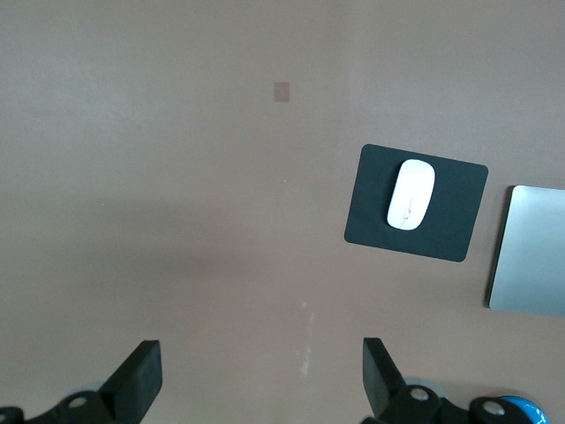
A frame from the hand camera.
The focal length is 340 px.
Report the depth value at the spot at pixel 131,377. Report lengths in millimetres. Say it as you would aloud.
=> one hundred twenty-two millimetres
Is the separation between the spot at pixel 31,241 and the camera under 400 millimetres? Answer yes or no.
=> no
dist the spot at pixel 62,178 to the spot at pixel 31,241? Report lengths in millimetres. Say it as you would aloud.
=> one hundred twenty-five millimetres
What's the distance from my viewpoint to the spot at pixel 65,327? Report lengths in millimetres. Say it as you would aloud.
=> six hundred two millimetres
What's the depth of the spot at pixel 328,314 in this frame? Report lengths in millimetres. Say it as you would aloud.
=> five hundred eighty-nine millimetres
From this vantage point, how far off is the spot at pixel 70,358? Report lengths in millimetres. Say it as you would aloud.
=> six hundred eleven millimetres
Is the spot at pixel 3,258 less than 1000 millimetres out from the lens? Answer yes or no.
=> yes
